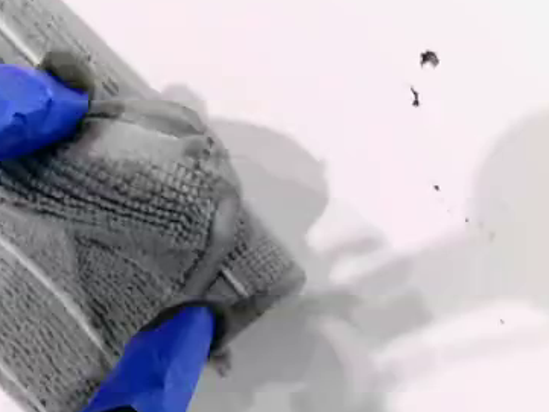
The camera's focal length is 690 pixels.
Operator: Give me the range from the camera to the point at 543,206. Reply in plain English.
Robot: Close to 14.3 cm.
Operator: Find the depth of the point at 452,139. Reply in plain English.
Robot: Around 14.2 cm.
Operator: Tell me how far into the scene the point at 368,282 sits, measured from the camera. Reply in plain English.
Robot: 15.4 cm.
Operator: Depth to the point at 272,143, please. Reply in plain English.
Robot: Estimated at 14.9 cm.
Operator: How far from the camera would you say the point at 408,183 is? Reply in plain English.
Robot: I'd estimate 14.6 cm.
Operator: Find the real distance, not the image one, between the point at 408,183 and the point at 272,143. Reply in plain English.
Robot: My estimate is 3.0 cm.
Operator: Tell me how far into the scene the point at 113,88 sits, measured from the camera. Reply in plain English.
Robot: Approximately 15.0 cm.
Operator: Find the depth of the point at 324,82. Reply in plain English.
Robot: 14.4 cm from the camera.
